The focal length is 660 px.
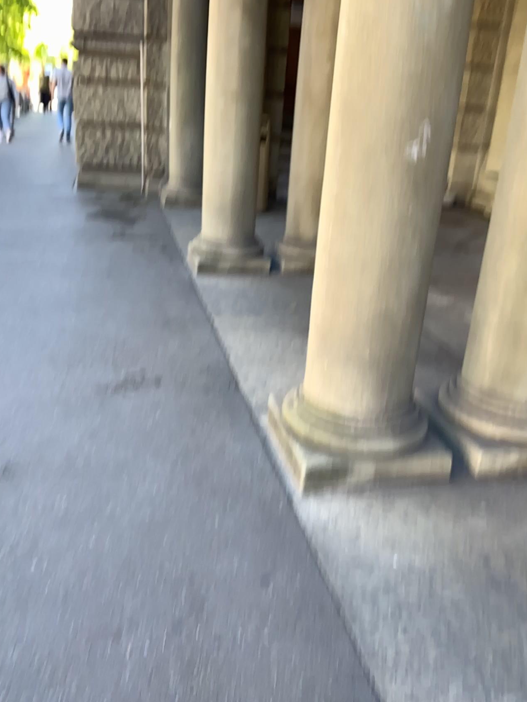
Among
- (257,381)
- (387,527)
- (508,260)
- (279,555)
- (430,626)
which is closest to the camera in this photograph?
(430,626)

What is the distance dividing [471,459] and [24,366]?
2198mm

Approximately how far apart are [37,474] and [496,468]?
173cm

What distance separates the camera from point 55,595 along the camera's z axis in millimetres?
1886

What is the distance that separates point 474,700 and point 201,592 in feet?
2.52

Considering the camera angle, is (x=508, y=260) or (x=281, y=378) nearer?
(x=508, y=260)

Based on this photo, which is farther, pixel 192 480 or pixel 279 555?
pixel 192 480

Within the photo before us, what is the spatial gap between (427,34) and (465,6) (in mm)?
156

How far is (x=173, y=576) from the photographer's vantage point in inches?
77.3

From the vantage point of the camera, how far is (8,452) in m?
2.62

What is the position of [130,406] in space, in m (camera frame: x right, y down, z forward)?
(-0.60, 0.25, 3.00)

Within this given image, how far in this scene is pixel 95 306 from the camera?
4.22m

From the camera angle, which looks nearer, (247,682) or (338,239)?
(247,682)

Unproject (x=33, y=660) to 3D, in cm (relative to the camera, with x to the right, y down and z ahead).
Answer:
(-57, 77, 167)

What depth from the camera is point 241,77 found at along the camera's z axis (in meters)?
4.72

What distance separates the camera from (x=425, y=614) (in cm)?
186

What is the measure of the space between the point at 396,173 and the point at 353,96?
0.27m

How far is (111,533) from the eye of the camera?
2.15 m

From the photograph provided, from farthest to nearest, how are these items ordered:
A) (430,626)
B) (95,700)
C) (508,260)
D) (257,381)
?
(257,381) → (508,260) → (430,626) → (95,700)

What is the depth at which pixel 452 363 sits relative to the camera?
359 cm

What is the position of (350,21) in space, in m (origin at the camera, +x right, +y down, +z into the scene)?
(0.26, -1.00, 2.01)

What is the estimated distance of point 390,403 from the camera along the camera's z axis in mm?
2421

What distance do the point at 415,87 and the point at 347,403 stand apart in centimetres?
108
